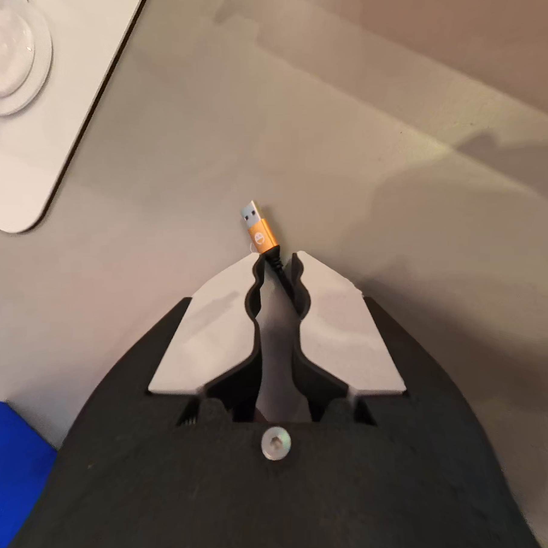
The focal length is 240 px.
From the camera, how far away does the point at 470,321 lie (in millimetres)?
126

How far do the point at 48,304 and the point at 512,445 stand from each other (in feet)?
0.991

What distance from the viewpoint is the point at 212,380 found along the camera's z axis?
6.5 centimetres

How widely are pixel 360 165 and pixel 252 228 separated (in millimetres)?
73

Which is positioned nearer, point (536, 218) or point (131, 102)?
point (536, 218)

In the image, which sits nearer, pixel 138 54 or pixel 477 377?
pixel 477 377

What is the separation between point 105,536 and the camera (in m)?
0.039

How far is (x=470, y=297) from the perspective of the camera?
126 mm

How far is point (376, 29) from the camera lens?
5.47 inches

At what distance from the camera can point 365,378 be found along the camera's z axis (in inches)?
2.55

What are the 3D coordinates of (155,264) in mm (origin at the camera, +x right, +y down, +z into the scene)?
(-80, -7, 166)

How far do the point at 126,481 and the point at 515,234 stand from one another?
17.9cm

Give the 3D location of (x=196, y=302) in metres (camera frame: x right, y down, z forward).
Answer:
(-0.029, 0.011, 0.092)

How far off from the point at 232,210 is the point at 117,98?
121 millimetres

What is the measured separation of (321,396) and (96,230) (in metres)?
0.188

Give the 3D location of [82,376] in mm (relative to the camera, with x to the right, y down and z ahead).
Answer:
(-137, 74, 176)

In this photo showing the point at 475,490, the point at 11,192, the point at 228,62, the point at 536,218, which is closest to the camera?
the point at 475,490

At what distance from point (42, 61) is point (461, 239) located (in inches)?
11.91

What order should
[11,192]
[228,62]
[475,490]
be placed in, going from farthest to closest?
[11,192]
[228,62]
[475,490]

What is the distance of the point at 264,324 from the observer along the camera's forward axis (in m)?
0.149

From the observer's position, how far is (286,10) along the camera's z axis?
0.150 m

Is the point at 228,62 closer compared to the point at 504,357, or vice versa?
the point at 504,357

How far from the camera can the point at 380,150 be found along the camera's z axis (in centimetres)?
13.7
